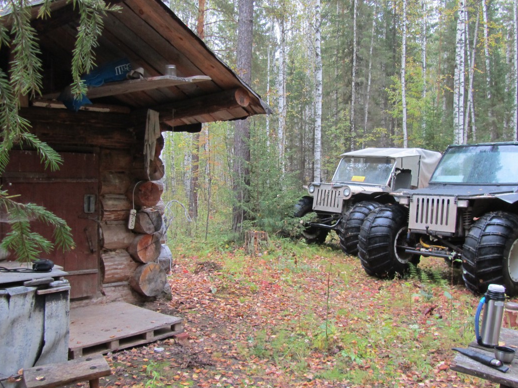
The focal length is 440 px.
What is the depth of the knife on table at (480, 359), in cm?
239.5
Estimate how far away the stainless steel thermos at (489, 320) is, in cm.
255.5
